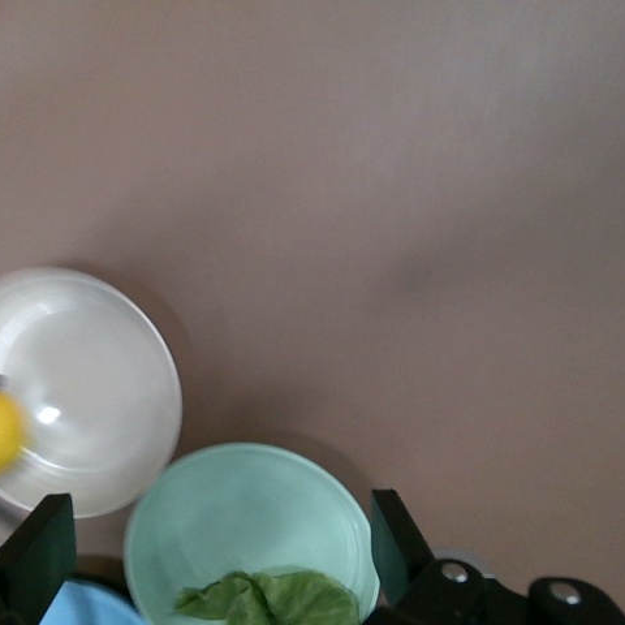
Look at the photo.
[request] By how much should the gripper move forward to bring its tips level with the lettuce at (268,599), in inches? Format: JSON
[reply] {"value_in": 8}
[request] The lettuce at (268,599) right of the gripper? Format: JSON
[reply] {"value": true}
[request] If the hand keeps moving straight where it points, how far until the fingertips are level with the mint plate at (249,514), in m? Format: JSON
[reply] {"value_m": 0.22}
